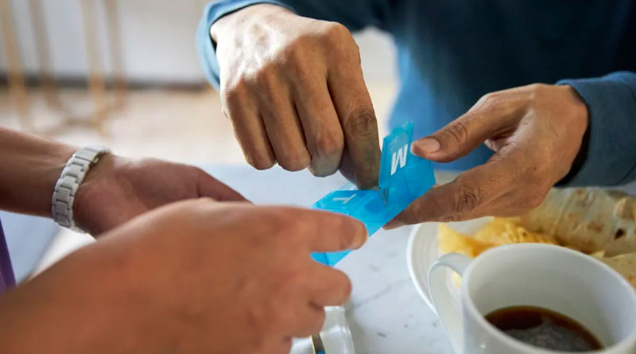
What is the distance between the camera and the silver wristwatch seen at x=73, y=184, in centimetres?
58.5 centimetres
